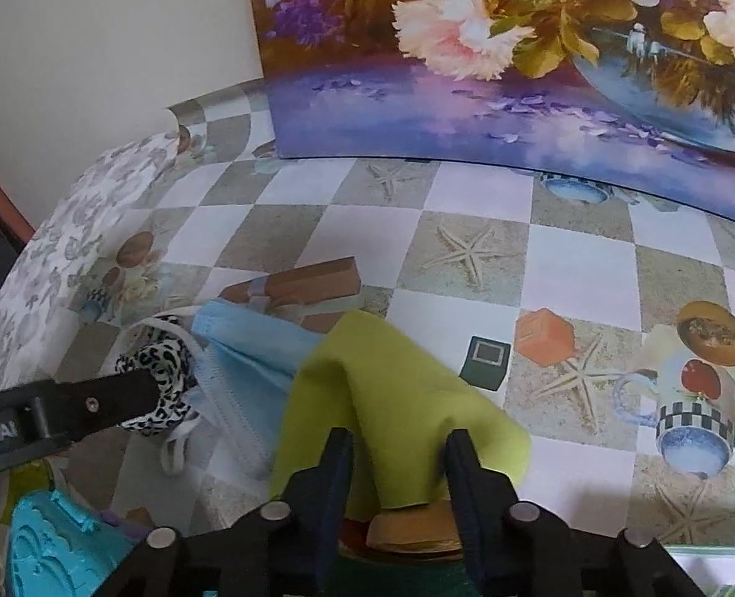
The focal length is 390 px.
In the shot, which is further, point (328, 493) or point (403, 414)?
point (403, 414)

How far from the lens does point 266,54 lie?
0.253m

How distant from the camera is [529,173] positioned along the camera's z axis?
0.240 meters

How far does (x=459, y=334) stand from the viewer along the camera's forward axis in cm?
18.4

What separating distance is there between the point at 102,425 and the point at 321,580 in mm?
102

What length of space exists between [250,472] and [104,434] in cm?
12.4

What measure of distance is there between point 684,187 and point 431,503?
25.9 centimetres

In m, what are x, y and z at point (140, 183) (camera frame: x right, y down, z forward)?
(-0.271, -0.143, 0.388)

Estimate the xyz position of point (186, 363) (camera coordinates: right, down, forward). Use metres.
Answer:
(-0.094, 0.031, 0.182)

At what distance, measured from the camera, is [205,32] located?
33.7cm

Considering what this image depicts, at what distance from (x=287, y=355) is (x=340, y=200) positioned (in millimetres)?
135

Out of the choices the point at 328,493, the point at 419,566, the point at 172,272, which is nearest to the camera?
the point at 328,493

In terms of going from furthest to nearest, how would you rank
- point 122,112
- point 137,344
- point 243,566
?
1. point 122,112
2. point 137,344
3. point 243,566

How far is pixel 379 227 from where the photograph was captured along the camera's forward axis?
23.9cm

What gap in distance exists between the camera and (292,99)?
273 millimetres

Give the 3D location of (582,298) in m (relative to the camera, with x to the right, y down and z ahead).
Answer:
(0.112, -0.002, 0.179)

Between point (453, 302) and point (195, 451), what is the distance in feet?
0.527

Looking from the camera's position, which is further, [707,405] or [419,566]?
[707,405]

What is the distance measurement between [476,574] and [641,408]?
131 millimetres

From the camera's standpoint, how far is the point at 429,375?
13.6 centimetres

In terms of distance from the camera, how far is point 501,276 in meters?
0.197

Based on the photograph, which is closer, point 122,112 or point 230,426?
point 230,426

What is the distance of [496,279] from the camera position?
19.7 cm
